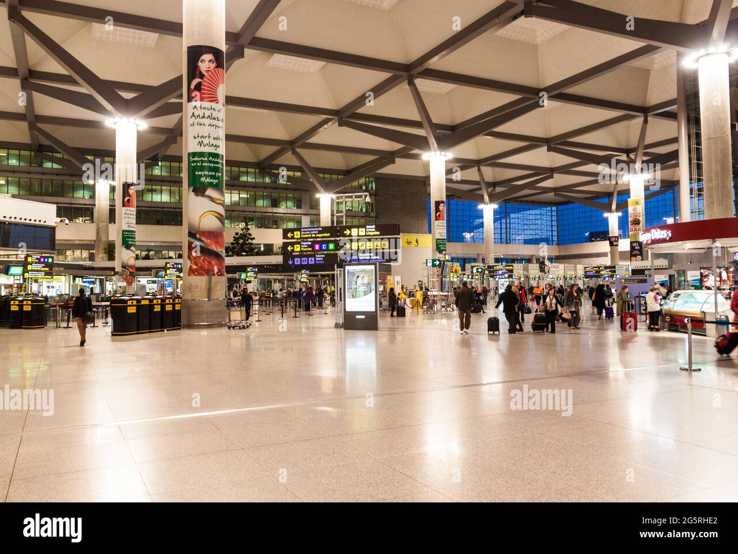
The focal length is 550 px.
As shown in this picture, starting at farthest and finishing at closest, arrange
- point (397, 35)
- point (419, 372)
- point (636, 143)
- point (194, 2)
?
point (636, 143) > point (397, 35) > point (194, 2) > point (419, 372)

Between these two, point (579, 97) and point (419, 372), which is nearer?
point (419, 372)

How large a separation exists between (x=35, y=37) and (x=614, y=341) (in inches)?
1052

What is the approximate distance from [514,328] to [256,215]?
47494mm

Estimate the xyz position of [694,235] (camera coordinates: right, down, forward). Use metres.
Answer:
(8.51, -1.08, 14.38)

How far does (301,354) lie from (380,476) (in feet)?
26.8

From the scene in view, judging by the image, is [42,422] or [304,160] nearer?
[42,422]

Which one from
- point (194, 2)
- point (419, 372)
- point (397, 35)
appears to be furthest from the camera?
point (397, 35)

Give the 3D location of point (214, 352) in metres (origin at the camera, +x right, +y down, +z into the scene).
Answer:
(-3.54, 1.73, 12.64)

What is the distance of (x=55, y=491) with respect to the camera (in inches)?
154

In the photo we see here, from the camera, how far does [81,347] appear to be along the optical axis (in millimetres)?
13972

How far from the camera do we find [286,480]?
410 centimetres

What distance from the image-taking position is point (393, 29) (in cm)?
3011

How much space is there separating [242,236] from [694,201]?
40.0 m

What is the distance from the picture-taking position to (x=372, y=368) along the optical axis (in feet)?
33.2

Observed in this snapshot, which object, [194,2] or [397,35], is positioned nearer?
[194,2]

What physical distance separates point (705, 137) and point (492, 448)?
24.3 metres

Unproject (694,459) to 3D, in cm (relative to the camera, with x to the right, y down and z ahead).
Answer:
(270, 151, 457)

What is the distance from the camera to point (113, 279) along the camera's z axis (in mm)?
49436

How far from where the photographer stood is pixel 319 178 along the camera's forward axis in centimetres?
5258

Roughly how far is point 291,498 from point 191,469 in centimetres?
112

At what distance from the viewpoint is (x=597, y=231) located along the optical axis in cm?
7879

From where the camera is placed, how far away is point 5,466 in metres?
4.50
